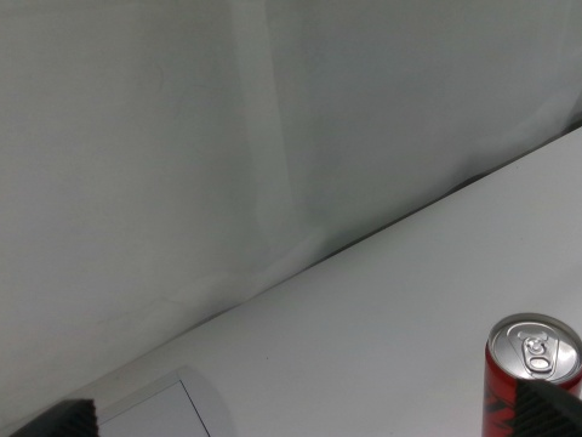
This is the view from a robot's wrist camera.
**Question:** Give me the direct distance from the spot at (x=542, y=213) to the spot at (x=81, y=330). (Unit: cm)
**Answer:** approx. 45.3cm

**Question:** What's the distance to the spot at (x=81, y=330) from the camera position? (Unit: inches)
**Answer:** approx. 18.8in

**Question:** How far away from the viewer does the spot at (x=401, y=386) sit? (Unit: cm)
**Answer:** approx. 46.5cm

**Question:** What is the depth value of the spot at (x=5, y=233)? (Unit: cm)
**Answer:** approx. 40.3cm

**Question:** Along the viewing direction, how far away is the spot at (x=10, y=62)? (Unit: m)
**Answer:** approx. 0.353m

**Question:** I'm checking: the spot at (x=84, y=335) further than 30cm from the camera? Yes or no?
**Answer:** yes

